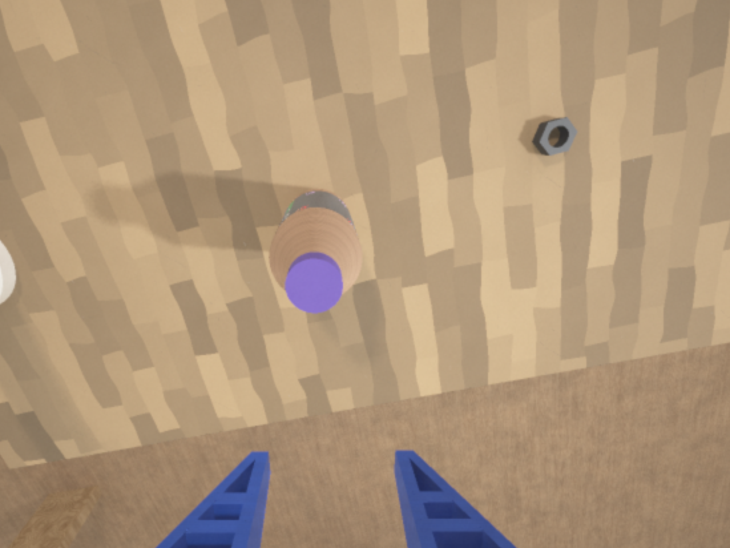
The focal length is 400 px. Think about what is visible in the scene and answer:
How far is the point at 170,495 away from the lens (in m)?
1.554

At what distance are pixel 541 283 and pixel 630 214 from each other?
0.093 meters

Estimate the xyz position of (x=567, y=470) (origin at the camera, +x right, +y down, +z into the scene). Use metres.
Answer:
(0.803, 0.795, 1.685)

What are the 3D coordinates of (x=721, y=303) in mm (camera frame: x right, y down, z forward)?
(340, 31, 432)

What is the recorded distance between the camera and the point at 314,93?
0.332 metres

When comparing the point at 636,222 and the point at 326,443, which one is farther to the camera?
the point at 326,443

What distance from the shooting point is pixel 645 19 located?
34.4 cm

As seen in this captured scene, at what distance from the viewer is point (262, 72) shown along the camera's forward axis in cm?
32.3

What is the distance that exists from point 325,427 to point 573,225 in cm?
133.5

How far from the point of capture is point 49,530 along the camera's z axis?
131.9cm

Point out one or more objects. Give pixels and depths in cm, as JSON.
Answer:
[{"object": "bottle", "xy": [315, 236], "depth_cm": 23.0}, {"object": "nut", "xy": [563, 141], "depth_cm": 35.7}]

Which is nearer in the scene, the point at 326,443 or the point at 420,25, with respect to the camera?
the point at 420,25

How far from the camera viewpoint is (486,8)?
328 mm

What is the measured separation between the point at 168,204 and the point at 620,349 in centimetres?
46.3

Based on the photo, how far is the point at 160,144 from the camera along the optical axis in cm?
33.0

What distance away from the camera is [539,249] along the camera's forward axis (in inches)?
15.53

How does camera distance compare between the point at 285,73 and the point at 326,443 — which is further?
the point at 326,443

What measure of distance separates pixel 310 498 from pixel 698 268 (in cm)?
162.3
